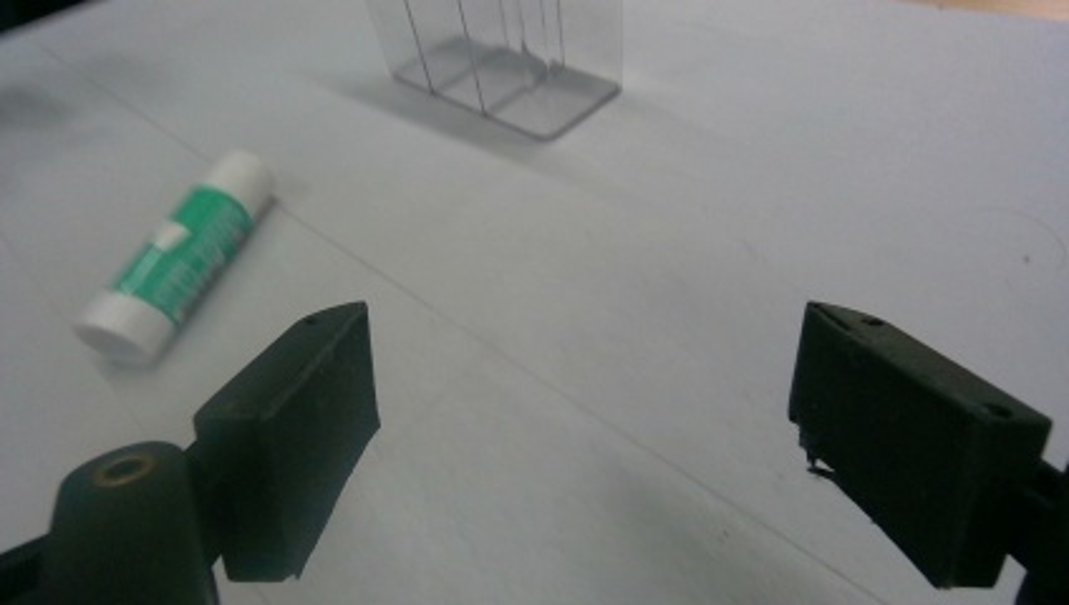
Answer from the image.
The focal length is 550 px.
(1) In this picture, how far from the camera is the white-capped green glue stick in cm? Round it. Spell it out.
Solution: nineteen centimetres
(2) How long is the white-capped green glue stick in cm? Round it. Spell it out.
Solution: ten centimetres
